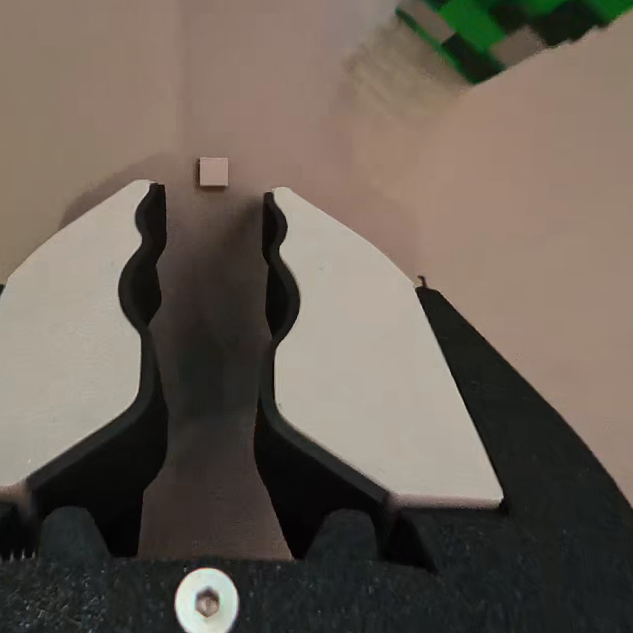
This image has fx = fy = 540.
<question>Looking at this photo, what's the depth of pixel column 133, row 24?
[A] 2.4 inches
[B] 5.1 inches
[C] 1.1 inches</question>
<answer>B</answer>
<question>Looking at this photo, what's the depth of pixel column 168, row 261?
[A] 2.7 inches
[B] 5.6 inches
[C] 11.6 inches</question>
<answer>B</answer>
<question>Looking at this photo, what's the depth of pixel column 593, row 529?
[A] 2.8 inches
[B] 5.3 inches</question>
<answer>A</answer>
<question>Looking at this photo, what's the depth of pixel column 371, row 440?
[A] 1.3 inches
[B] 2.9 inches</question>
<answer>B</answer>
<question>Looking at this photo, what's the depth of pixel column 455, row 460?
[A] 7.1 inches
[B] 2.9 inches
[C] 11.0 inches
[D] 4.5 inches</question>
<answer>B</answer>
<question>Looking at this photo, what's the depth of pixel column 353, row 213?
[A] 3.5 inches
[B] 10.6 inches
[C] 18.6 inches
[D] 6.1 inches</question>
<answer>D</answer>
